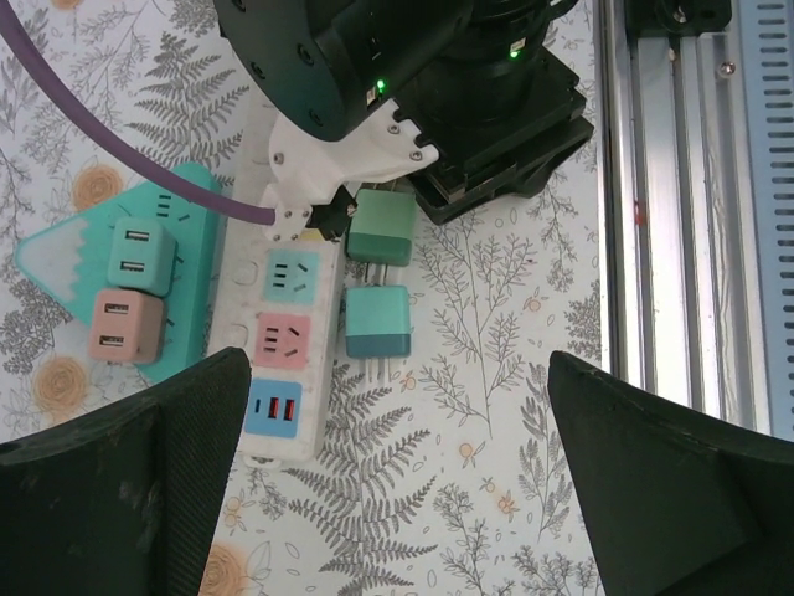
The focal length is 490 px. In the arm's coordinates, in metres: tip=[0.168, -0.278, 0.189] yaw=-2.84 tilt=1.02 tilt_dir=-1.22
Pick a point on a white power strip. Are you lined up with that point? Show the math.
White power strip: at (292, 335)
Spot straight below the gripper: (423, 368)
Error right in the image ≈ -0.082 m
Error up in the image ≈ 0.020 m
Image right, in the arm's axes = (cos(yaw), sin(yaw)) = (cos(-2.84), sin(-2.84)) = (-0.955, -0.297)
Image up, in the arm's axes = (-sin(yaw), cos(yaw)) = (0.297, -0.955)
Move = error right × image right + error up × image up = -0.082 × (-0.955, -0.297) + 0.020 × (0.297, -0.955) = (0.084, 0.005) m
Target = tip + move = (0.168, -0.278) + (0.084, 0.005) = (0.252, -0.273) m
Distance to move = √(0.084² + 0.005²) = 0.084 m
Lined up (within 0.02 m)? 0.084 ≥ 0.02, so no
